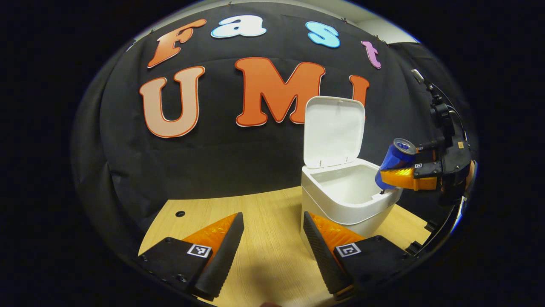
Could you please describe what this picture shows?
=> A fisheye view shows a gripper with orange and black fingers over a wooden table, where another gripper at the right holds a blue can beside an open white bin, with colourful letters on a black curtain behind.
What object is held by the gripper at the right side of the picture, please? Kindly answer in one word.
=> Can
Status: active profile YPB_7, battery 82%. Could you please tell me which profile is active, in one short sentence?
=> The active profile is YPB_7.
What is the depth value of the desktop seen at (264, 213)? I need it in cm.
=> 54 cm
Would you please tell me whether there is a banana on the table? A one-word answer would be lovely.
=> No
